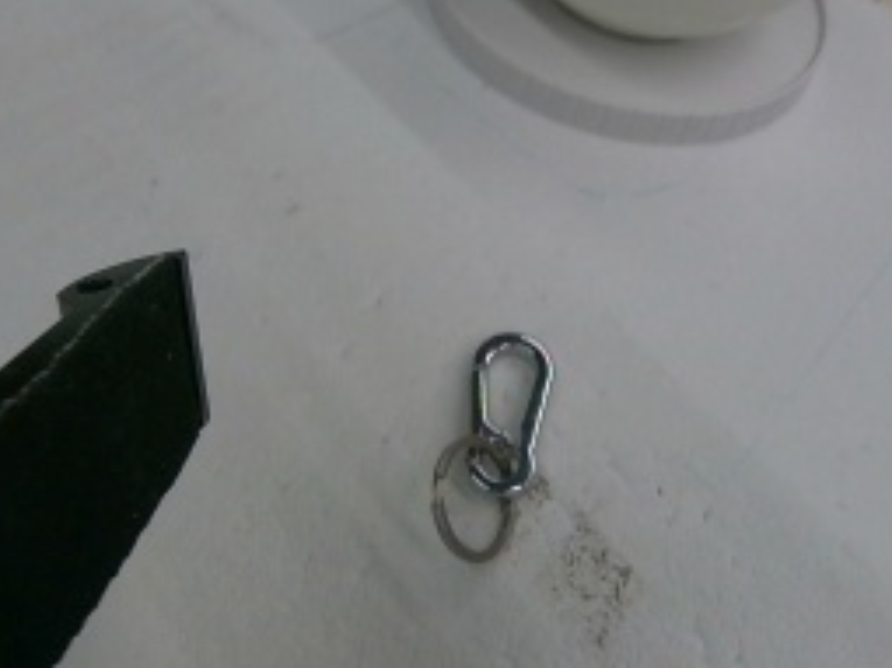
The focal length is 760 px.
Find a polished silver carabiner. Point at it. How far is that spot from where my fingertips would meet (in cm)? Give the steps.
Where the fingertips would meet: pixel (538, 291), depth ~ 11.2 cm
Polished silver carabiner: pixel (501, 484), depth ~ 19.5 cm
Ahead = object depth - fingertip depth = 19.5 - 11.2 = 8.3 cm
Right of the fingertips ~ -0.3 cm
Down from the fingertips ~ 5.4 cm
Total distance = sqrt(ahead**2 + right**2 + down**2) = sqrt(8.3**2 + (-0.3)**2 + 5.4**2) = 9.9 cm
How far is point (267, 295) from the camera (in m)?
0.22
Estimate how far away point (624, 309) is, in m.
0.23
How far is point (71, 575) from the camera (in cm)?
6.7
